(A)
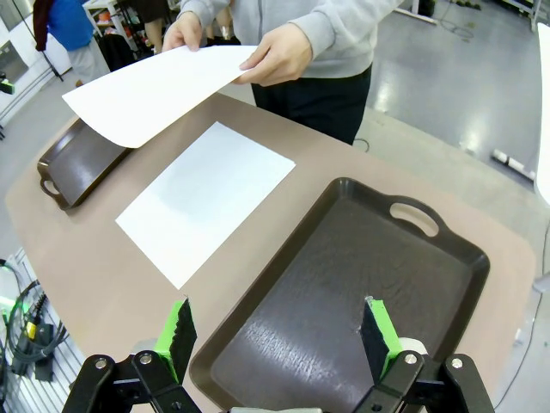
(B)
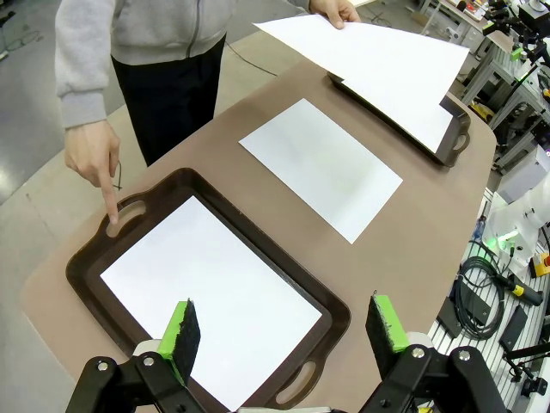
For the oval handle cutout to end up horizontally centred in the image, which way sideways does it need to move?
right
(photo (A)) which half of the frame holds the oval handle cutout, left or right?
right
